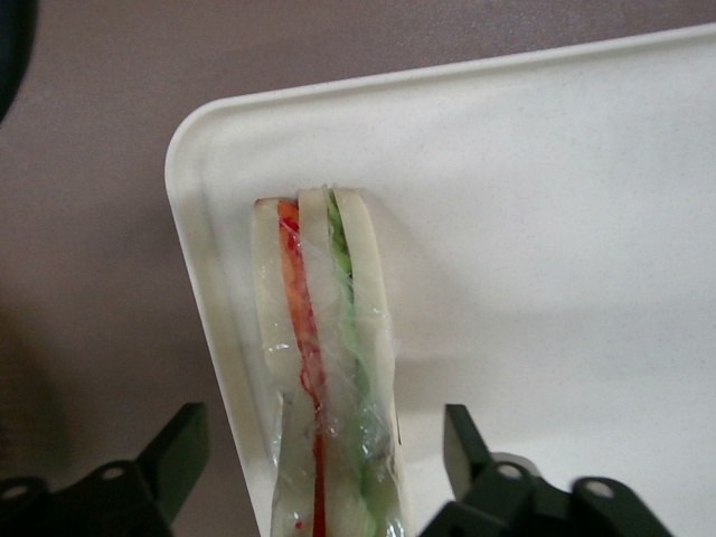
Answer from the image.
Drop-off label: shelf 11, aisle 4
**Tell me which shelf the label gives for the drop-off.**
The label gives shelf 11.

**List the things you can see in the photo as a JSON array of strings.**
["wrapped sandwich", "off-white tray", "black gripper fingers", "brownish-grey surface", "dark object at the top left edge"]

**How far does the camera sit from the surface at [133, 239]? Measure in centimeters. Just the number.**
21.1

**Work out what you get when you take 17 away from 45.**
Taking 17 away from 45 leaves 28.

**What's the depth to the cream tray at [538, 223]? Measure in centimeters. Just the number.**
18.6

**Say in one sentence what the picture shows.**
A sandwich in clear plastic wrap lies on an off-white tray, with two black gripper fingers at the bottom of the view.

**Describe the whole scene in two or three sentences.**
An off-white tray with rounded corners sits on a brownish-grey surface, and a plastic-wrapped sandwich with red and green fillings lies on it. Two black gripper fingers reach in from the bottom edge, and part of a dark object shows at the top left.

